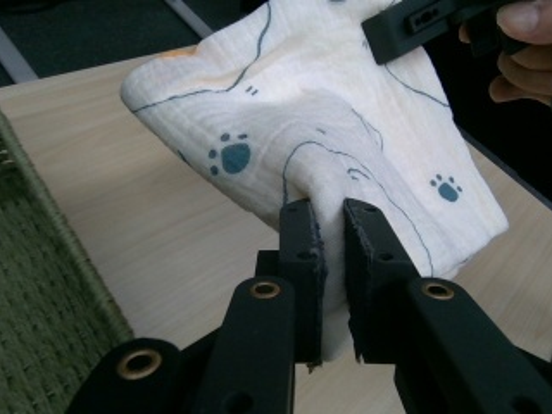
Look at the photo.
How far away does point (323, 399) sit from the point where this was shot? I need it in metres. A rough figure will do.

0.29 m

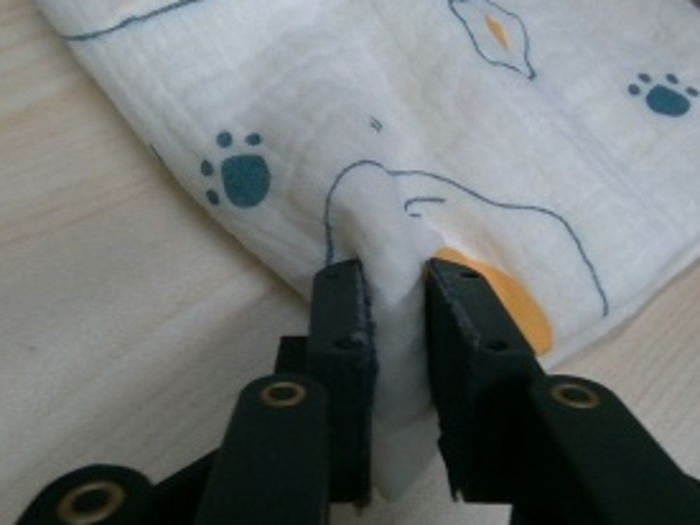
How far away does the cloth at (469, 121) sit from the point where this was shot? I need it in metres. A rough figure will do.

0.12 m

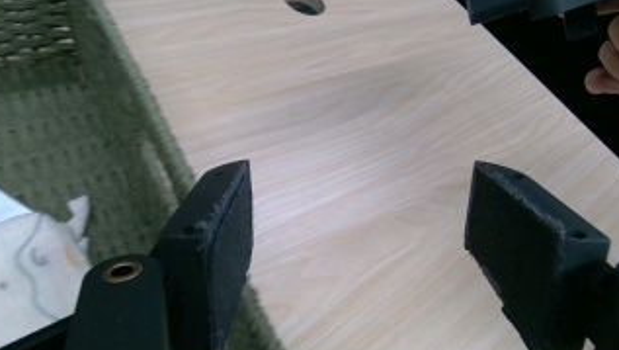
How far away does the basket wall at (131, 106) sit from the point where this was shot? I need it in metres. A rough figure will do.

0.21 m

